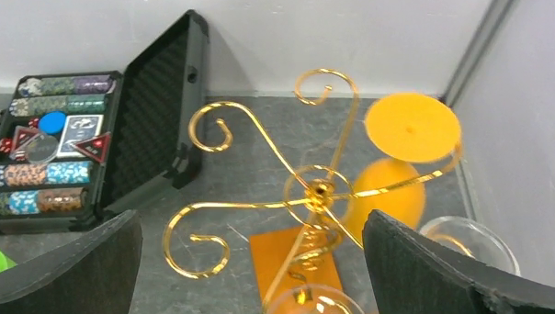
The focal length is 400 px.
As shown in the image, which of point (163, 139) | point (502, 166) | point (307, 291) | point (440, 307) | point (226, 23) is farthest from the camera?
point (226, 23)

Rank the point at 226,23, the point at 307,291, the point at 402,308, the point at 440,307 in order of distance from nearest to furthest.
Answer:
the point at 440,307 < the point at 402,308 < the point at 307,291 < the point at 226,23

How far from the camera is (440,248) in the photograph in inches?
4.21

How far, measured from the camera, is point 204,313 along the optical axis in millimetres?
570

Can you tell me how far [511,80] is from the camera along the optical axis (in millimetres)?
650

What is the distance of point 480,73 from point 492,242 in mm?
542

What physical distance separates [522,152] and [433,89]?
10.41 inches

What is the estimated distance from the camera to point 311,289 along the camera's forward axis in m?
0.261

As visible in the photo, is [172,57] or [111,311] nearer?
[111,311]

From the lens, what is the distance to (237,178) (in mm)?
707

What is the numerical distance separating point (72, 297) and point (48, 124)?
71.5 cm

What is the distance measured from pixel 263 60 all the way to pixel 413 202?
18.97 inches

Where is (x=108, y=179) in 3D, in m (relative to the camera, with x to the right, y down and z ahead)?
(-0.278, 0.037, 0.640)

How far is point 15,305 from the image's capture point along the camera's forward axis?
0.221 ft

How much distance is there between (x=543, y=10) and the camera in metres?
0.579

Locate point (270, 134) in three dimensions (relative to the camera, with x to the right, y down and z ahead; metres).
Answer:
(-0.014, -0.042, 0.764)

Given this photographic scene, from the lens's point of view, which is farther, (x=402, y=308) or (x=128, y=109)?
(x=128, y=109)

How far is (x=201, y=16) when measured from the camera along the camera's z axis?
27.56 inches

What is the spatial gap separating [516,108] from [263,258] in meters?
0.454

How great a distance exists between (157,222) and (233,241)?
5.29 inches

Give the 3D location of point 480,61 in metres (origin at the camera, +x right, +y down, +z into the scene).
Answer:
(0.366, -0.172, 0.744)

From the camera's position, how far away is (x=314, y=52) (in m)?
0.767

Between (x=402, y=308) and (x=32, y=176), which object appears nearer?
(x=402, y=308)
